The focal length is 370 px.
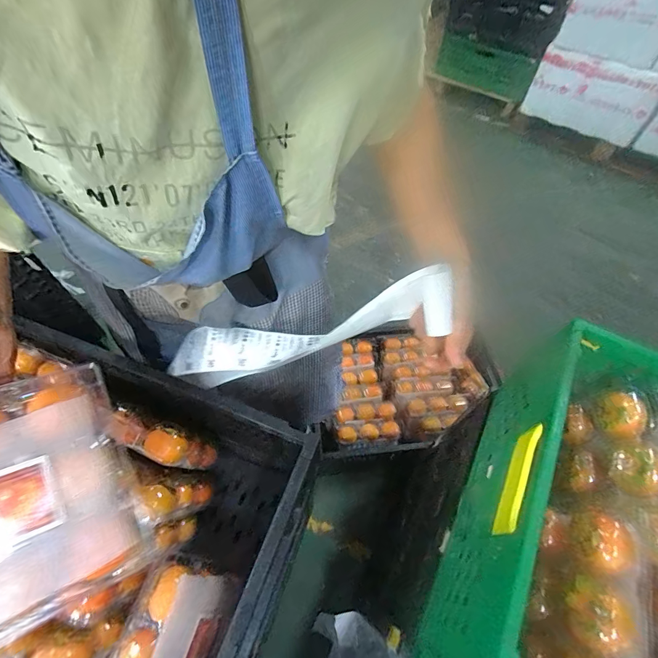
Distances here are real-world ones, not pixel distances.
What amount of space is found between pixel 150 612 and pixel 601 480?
527 mm

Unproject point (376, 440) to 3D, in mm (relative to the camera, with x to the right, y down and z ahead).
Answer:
(134, 318, 1041)

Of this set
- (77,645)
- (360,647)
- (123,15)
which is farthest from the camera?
(360,647)

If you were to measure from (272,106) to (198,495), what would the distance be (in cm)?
52.7

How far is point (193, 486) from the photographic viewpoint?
1.793 ft

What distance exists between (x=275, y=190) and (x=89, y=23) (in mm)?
136

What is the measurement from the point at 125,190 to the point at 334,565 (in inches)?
43.08

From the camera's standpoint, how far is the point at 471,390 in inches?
44.64

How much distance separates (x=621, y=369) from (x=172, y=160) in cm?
53.5

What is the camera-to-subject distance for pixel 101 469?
338mm

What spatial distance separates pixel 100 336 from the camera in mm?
526

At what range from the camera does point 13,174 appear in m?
0.22

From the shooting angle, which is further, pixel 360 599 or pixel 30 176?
pixel 360 599

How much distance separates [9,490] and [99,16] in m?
0.35

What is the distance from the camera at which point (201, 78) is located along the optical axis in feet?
0.65

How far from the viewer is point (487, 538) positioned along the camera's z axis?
1.265 feet

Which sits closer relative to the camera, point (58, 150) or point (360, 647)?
point (58, 150)

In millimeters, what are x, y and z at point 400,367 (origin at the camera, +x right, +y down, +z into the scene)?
(229, 124, 1177)

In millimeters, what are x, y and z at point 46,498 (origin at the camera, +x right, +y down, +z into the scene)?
(-240, 144, 310)

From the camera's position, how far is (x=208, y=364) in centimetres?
46.4

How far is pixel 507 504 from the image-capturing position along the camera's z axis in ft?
1.23

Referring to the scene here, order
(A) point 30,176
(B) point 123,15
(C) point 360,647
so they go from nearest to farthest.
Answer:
(B) point 123,15, (A) point 30,176, (C) point 360,647

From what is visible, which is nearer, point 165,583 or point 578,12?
point 165,583
